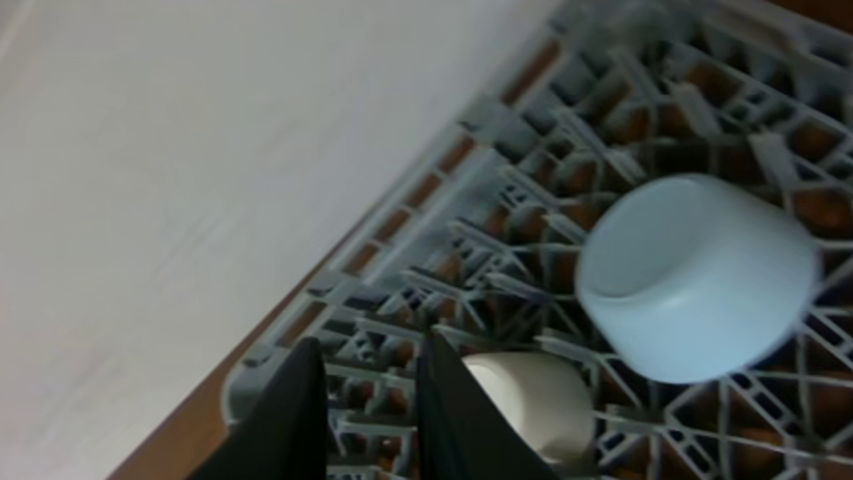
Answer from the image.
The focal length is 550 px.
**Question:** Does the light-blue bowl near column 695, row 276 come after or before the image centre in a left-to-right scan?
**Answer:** After.

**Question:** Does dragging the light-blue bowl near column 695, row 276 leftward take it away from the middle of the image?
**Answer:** No.

